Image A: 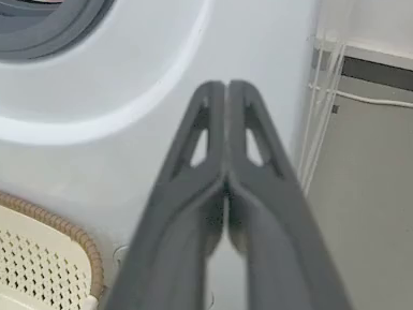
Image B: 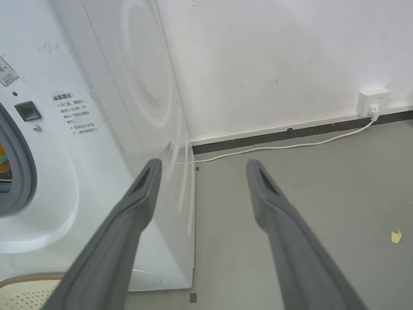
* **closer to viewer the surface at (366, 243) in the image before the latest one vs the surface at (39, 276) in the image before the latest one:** The surface at (39, 276) in the image before the latest one
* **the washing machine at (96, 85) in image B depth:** 20.5 cm
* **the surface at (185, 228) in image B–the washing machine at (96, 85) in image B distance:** 39.1 cm
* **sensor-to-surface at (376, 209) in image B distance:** 56.8 cm
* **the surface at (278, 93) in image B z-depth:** 75.4 cm
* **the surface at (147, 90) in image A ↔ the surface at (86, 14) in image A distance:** 7.5 cm
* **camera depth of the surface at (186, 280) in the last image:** 45.2 cm
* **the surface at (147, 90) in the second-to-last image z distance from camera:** 41.1 cm
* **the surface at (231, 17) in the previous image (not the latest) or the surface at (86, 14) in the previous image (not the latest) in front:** The surface at (231, 17) in the previous image (not the latest)
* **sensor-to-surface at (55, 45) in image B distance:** 17.4 cm
